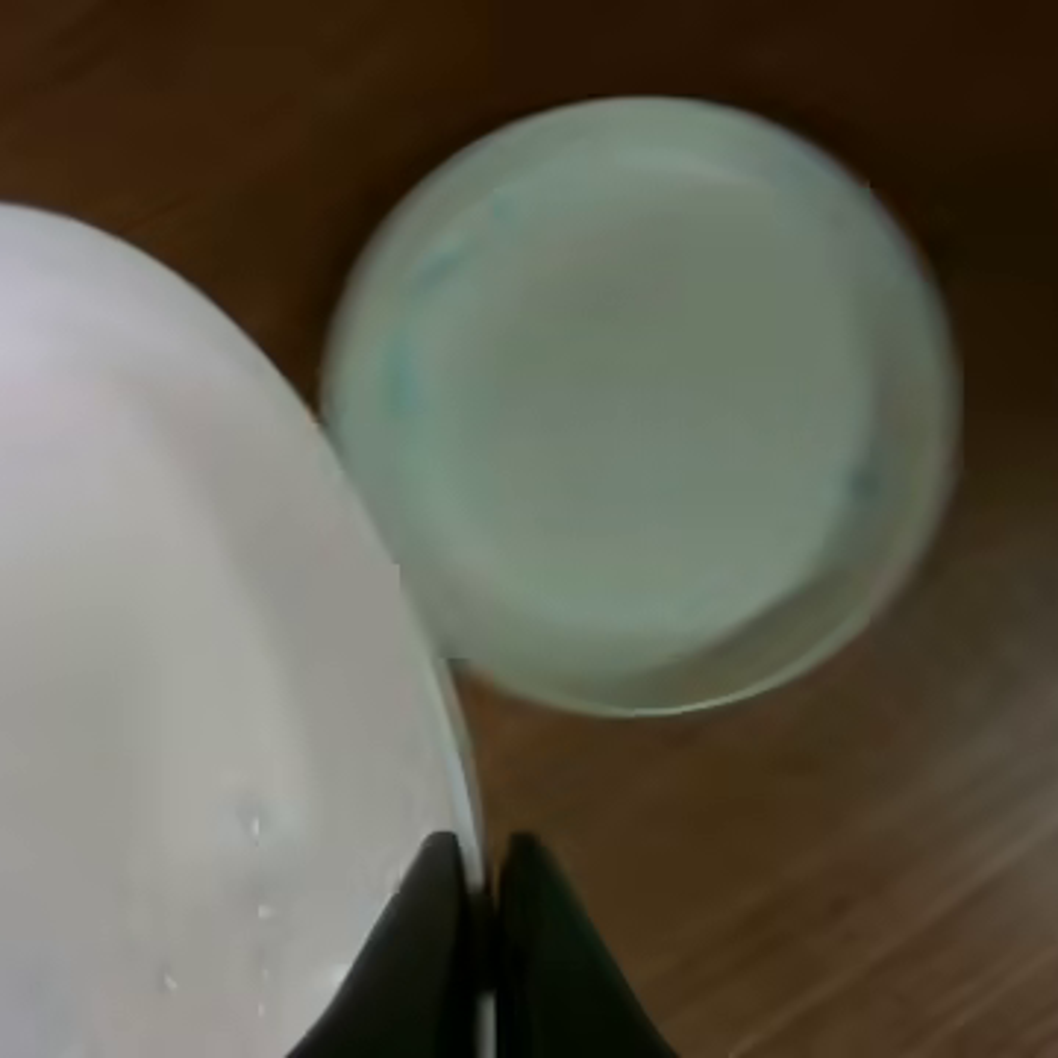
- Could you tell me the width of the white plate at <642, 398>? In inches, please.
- Around 7.6 inches, I'd say.
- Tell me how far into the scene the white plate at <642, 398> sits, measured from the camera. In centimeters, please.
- 30.7 centimeters or so.
